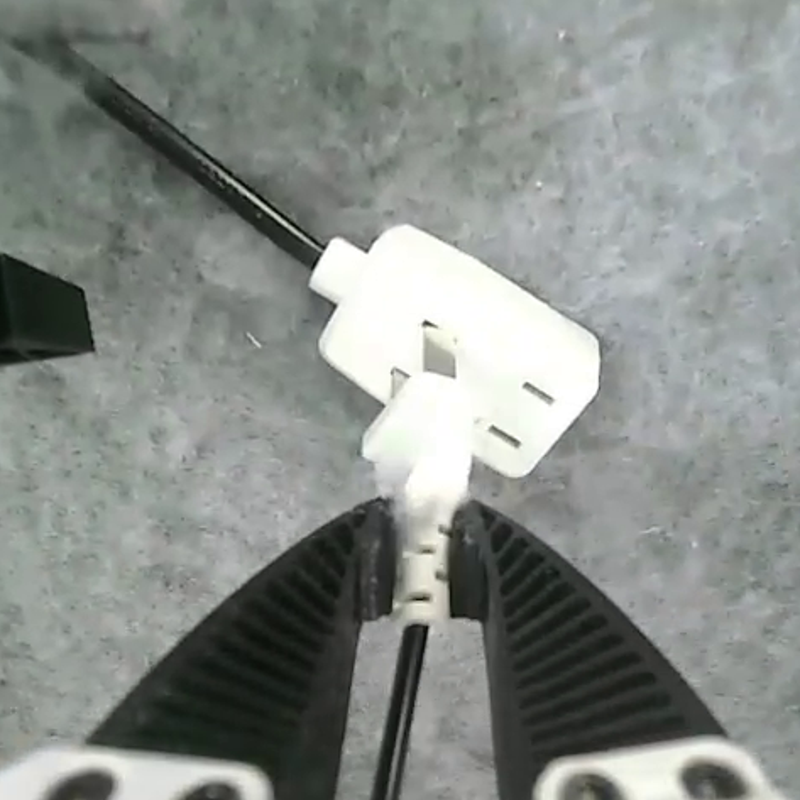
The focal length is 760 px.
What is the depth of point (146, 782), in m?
0.063
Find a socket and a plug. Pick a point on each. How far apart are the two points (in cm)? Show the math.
Socket: pixel (481, 335), depth ≈ 14.3 cm
Plug: pixel (425, 428), depth ≈ 13.2 cm
Difference in the image plane ≈ 2.0 cm
Depth difference = 14.3 - 13.2 = 1.1 cm
Straight-line distance = sqrt(difference in the image plane^2 + depth difference^2) = sqrt(2.0^2 + 1.1^2) = 2.3 cm
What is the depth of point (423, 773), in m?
0.225
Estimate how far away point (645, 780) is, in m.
0.073
